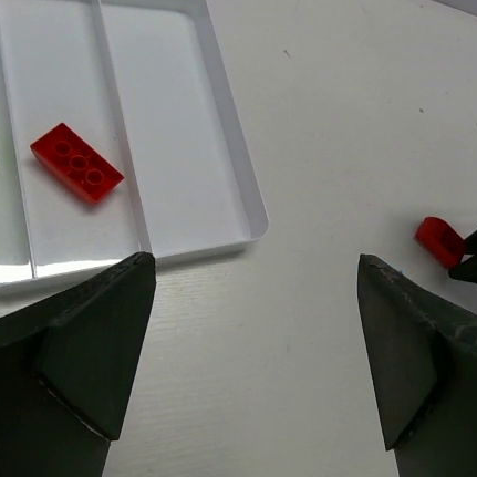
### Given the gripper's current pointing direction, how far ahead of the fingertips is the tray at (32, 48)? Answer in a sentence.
The fingertips would come level with the tray after a forward move of 26.1 centimetres.

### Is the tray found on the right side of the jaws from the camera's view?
no

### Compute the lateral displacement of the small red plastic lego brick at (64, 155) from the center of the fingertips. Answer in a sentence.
To be in line with the small red plastic lego brick at (64, 155), the fingertips should slide 15.1 centimetres left.

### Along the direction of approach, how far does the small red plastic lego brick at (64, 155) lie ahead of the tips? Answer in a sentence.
The along-axis distance from the fingertips to the small red plastic lego brick at (64, 155) works out to 16.0 centimetres.

